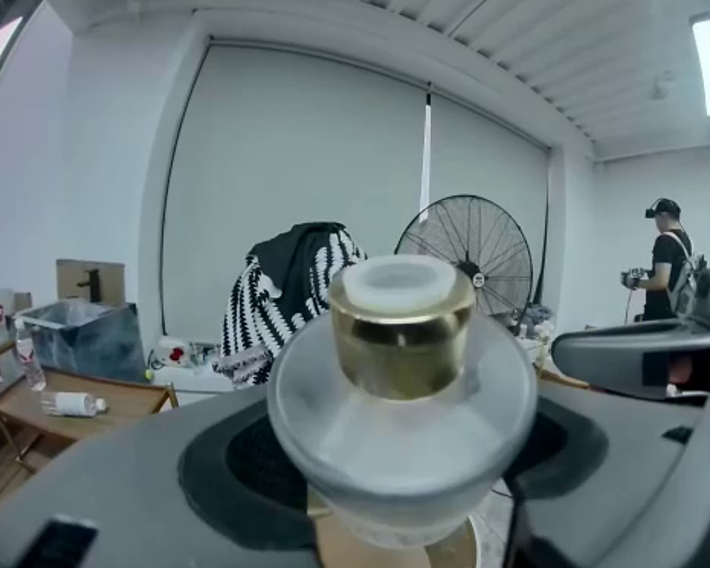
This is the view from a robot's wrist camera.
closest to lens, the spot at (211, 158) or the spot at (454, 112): the spot at (211, 158)
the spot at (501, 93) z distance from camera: 1.35m
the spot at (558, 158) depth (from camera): 1.78m
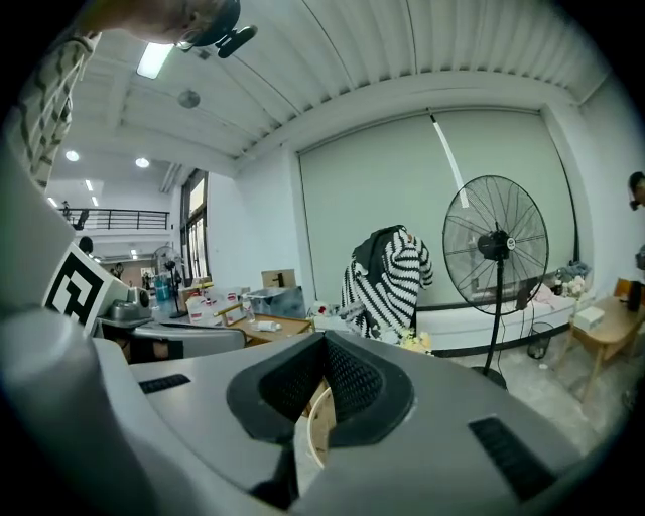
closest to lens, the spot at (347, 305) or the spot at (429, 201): the spot at (347, 305)
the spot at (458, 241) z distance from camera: 0.65m
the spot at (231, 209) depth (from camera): 2.27m
